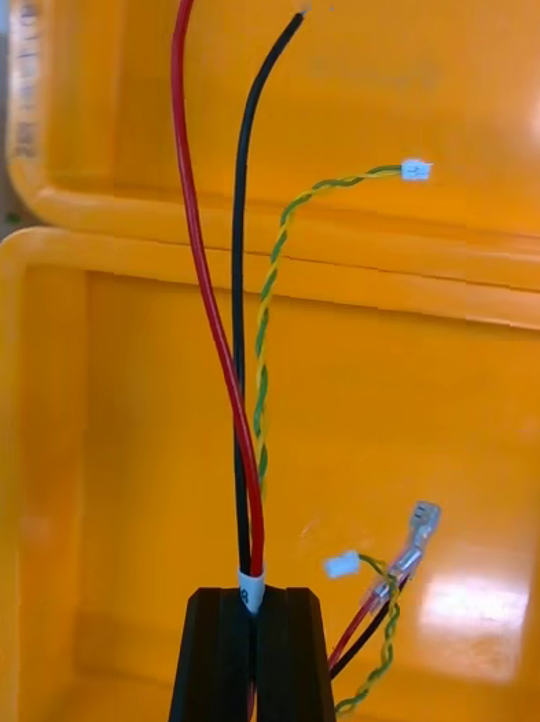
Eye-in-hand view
From where the picture was taken, the spot at column 95, row 362 is about 0.301 m away.
The spot at column 37, row 528 has a depth from the camera of 0.274 m.
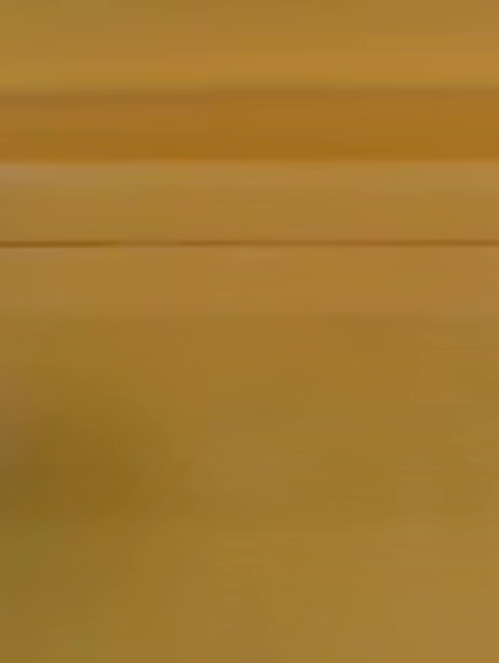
From where the picture was taken, the spot at column 473, row 220 is about 0.167 m away.
The spot at column 395, row 547 has a depth from the camera of 0.267 m.
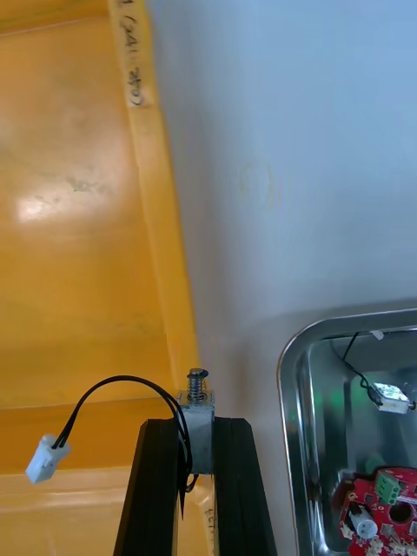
From where the picture was taken, the spot at column 249, row 316 is about 0.251 m away.
The spot at column 81, row 186 has a depth from the camera of 0.236 m.
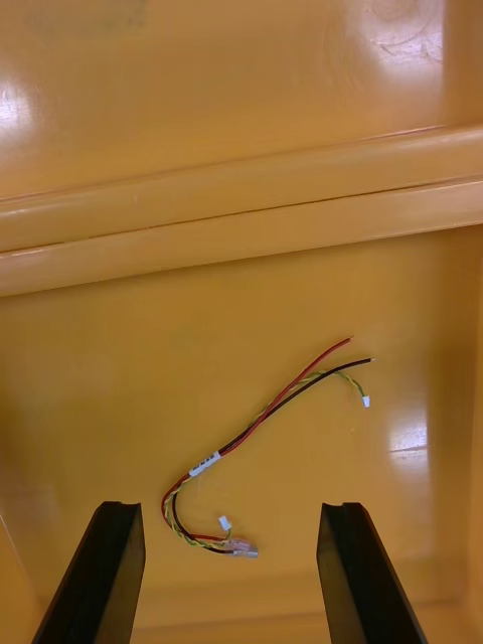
From where the picture was taken, the spot at column 342, row 41 is about 0.171 m away.
The spot at column 91, row 31 has a depth from the camera of 0.170 m.
